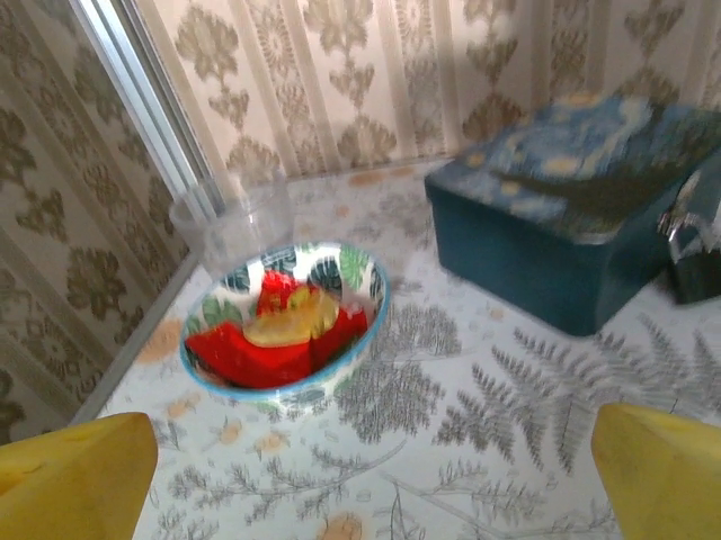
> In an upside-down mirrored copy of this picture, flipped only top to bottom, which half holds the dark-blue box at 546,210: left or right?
right
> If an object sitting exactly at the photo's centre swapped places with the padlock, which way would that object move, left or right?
right
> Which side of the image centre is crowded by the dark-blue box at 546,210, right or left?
right
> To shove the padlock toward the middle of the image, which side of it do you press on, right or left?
right
